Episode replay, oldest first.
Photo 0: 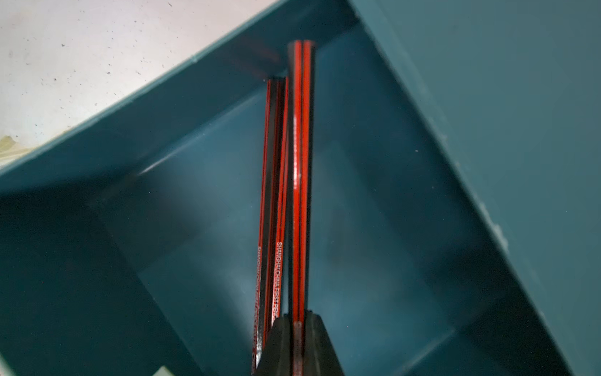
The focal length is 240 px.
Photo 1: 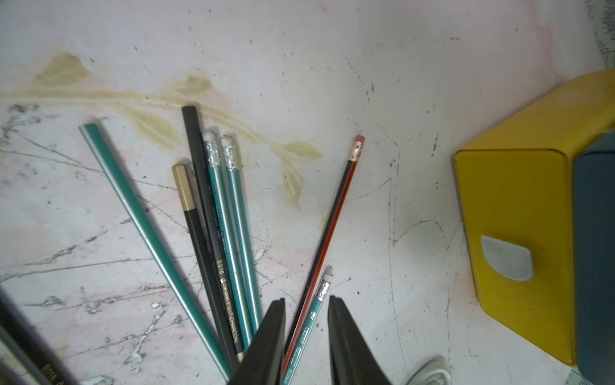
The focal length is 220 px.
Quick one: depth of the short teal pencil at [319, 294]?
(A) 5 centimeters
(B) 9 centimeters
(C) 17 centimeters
C
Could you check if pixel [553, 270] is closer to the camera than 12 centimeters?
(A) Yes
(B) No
B
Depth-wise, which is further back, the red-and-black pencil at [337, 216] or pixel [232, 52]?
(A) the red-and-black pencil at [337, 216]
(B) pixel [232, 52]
A
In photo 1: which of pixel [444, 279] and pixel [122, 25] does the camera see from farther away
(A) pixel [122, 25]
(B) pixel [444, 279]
B
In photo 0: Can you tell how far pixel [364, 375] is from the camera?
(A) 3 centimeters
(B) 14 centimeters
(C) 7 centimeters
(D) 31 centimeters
B
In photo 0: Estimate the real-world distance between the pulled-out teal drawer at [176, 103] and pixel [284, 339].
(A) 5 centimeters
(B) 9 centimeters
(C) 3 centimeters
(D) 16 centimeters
B
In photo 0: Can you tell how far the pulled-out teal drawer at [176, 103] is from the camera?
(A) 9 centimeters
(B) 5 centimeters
A
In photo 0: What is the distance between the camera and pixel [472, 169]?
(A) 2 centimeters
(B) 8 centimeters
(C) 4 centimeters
B
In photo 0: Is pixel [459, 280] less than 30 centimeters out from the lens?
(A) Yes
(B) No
A
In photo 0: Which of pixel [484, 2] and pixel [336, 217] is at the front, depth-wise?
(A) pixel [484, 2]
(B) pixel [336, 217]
A
